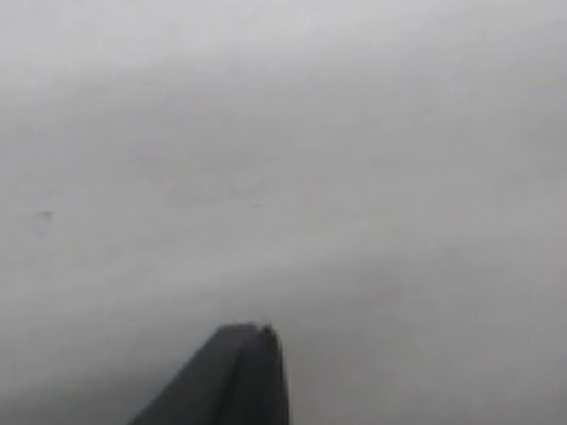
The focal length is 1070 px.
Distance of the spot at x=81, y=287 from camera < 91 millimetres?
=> No.
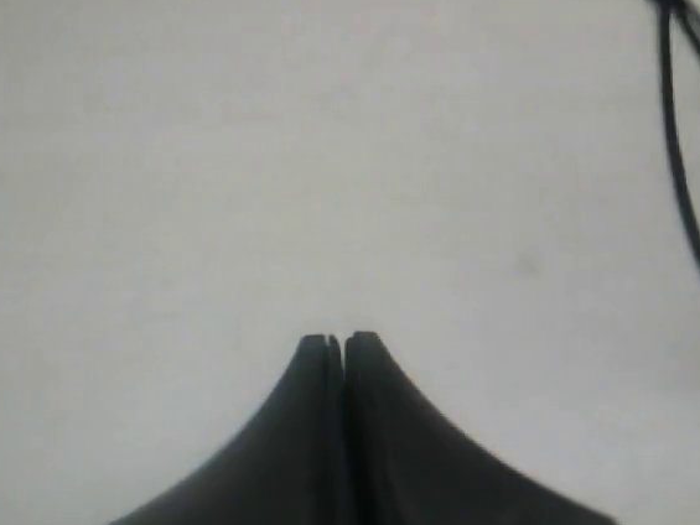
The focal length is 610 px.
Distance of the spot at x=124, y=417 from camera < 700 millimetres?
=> Yes.
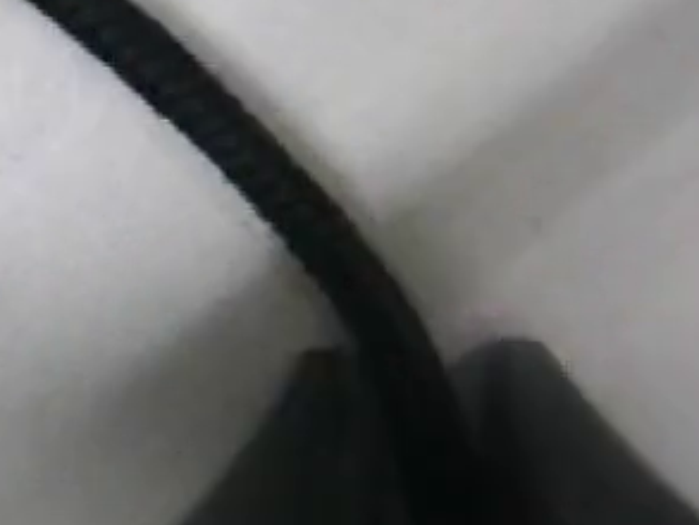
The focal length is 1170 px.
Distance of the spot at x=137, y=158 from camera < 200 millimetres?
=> Yes.
